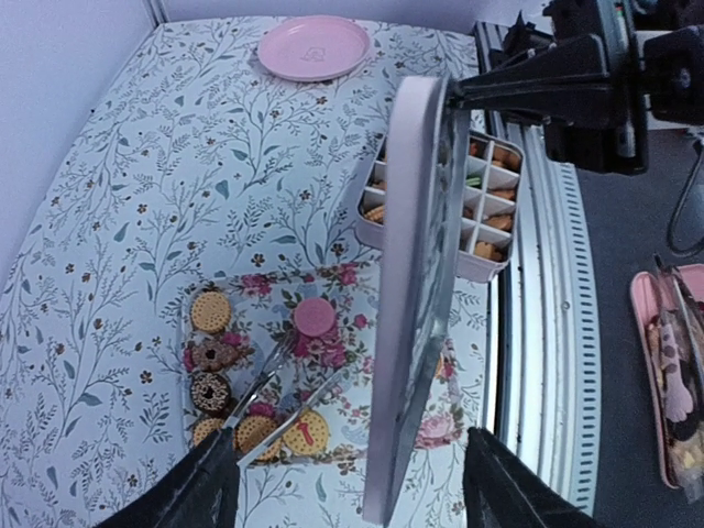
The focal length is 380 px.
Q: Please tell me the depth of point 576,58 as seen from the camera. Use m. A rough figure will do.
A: 0.13m
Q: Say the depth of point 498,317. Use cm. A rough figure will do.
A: 41cm
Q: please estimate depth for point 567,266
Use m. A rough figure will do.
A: 0.43m
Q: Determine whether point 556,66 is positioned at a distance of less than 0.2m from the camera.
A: yep
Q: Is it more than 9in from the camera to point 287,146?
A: yep
